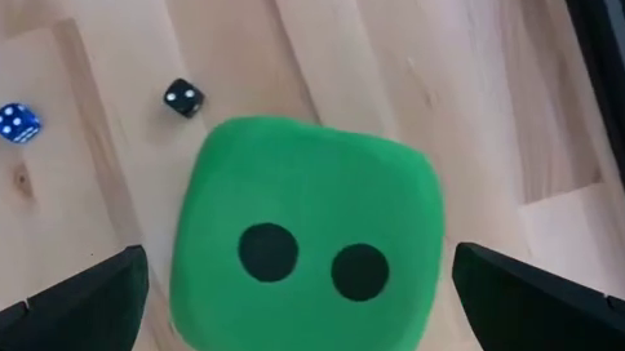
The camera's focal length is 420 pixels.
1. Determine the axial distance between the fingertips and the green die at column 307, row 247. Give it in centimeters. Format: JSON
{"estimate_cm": 1.3}
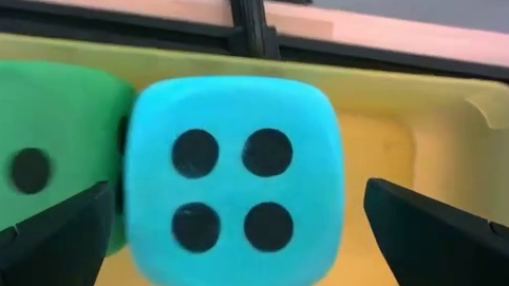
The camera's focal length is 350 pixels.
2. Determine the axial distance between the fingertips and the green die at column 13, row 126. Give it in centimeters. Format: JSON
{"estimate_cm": 2.0}
